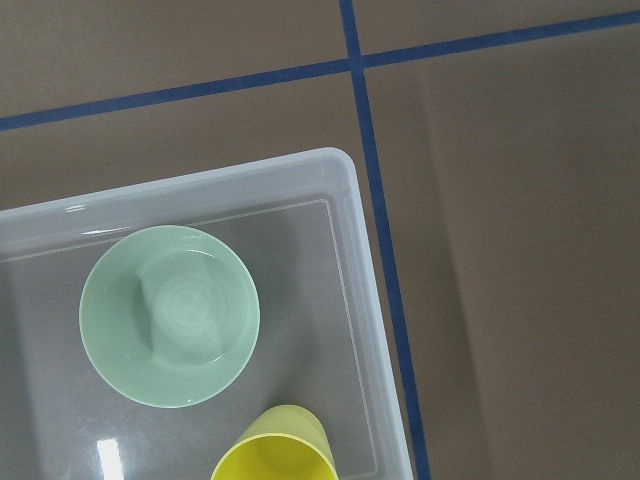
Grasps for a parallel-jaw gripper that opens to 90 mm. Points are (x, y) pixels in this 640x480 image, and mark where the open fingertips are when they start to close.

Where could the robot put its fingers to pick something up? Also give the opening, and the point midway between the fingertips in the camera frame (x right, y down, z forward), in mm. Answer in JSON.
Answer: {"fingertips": [[68, 296], [149, 309]], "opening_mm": 60, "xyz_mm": [-154, 44, 339]}

